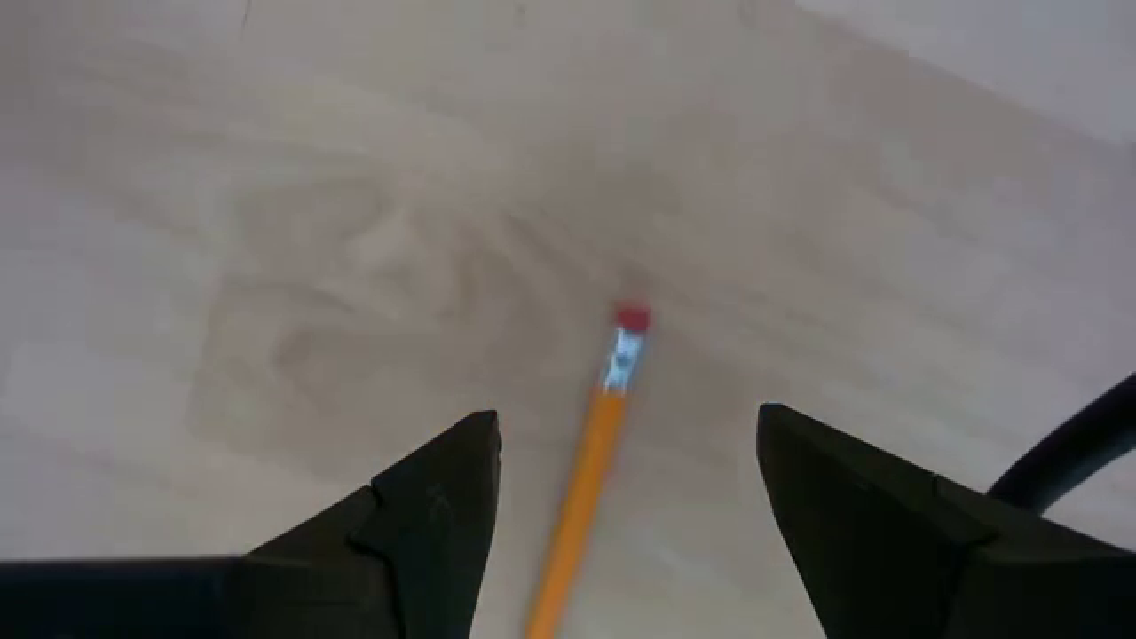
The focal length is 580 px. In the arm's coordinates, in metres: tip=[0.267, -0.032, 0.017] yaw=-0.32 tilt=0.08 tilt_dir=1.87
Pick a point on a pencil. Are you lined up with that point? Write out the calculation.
Pencil: at (586, 480)
Spot straight below the gripper: (621, 373)
Gap right in the picture: about -0.008 m
Gap up in the picture: about -0.028 m
Picture right, in the arm's axes = (cos(yaw), sin(yaw)) = (cos(-0.32), sin(-0.32)) = (0.949, -0.315)
Picture up, in the arm's axes = (-sin(yaw), cos(yaw)) = (0.315, 0.949)
Move = gap right * picture right + gap up * picture up = -0.008 * (0.949, -0.315) + (-0.028) * (0.315, 0.949) = (-0.016, -0.024) m
Target = tip + move = (0.267, -0.032) + (-0.016, -0.024) = (0.251, -0.056) m
Length of the move = sqrt((-0.016)^2 + (-0.024)^2) = 0.029 m
Lined up (within 0.02 m)? 0.029 >= 0.02, so no
